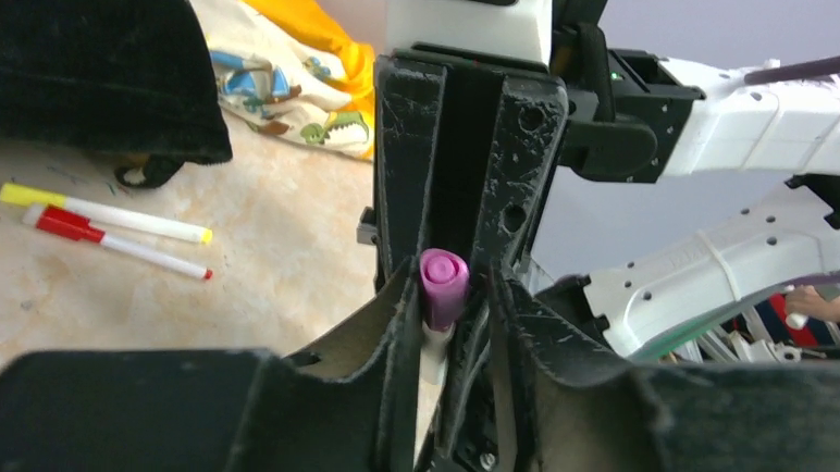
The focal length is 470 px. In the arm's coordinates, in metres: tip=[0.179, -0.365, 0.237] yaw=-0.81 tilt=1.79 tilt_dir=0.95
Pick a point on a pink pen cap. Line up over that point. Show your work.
Pink pen cap: at (444, 268)
Spot straight below the gripper: below the picture
Gap right in the picture ≈ -0.012 m
Gap up in the picture ≈ -0.014 m (as if seen from straight overhead; perspective puts the point's pixel above the landing spot)
Picture right, in the arm's axes = (cos(yaw), sin(yaw)) = (cos(-0.81), sin(-0.81)) = (0.689, -0.724)
Picture up, in the arm's axes = (-sin(yaw), cos(yaw)) = (0.724, 0.689)
Move = gap right × picture right + gap up × picture up = -0.012 × (0.689, -0.724) + (-0.014) × (0.724, 0.689) = (-0.018, -0.001) m
Goal = tip + move = (0.179, -0.365) + (-0.018, -0.001) = (0.161, -0.366) m
Length of the move = √((-0.018)² + (-0.001)²) = 0.018 m
Lined up before moving (within 0.02 m)? 0.018 < 0.02, so yes
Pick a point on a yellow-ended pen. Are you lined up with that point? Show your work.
Yellow-ended pen: at (17, 195)
Spot straight below the gripper: below the picture
Gap right in the picture ≈ -0.171 m
Gap up in the picture ≈ 0.126 m
Picture right, in the arm's axes = (cos(yaw), sin(yaw)) = (cos(-0.81), sin(-0.81)) = (0.689, -0.724)
Picture up, in the arm's axes = (-sin(yaw), cos(yaw)) = (0.724, 0.689)
Move = gap right × picture right + gap up × picture up = -0.171 × (0.689, -0.724) + 0.126 × (0.724, 0.689) = (-0.027, 0.211) m
Goal = tip + move = (0.179, -0.365) + (-0.027, 0.211) = (0.152, -0.154) m
Length of the move = √((-0.027)² + 0.211²) = 0.213 m
Lined up (within 0.02 m)? 0.213 ≥ 0.02, so no
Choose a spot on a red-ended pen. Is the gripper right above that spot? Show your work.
Red-ended pen: at (50, 219)
Spot straight below the gripper: below the picture
Gap right in the picture ≈ -0.149 m
Gap up in the picture ≈ 0.119 m
Picture right, in the arm's axes = (cos(yaw), sin(yaw)) = (cos(-0.81), sin(-0.81)) = (0.689, -0.724)
Picture up, in the arm's axes = (-sin(yaw), cos(yaw)) = (0.724, 0.689)
Move = gap right × picture right + gap up × picture up = -0.149 × (0.689, -0.724) + 0.119 × (0.724, 0.689) = (-0.017, 0.190) m
Goal = tip + move = (0.179, -0.365) + (-0.017, 0.190) = (0.162, -0.175) m
Length of the move = √((-0.017)² + 0.190²) = 0.191 m
Lined up (within 0.02 m)? 0.191 ≥ 0.02, so no
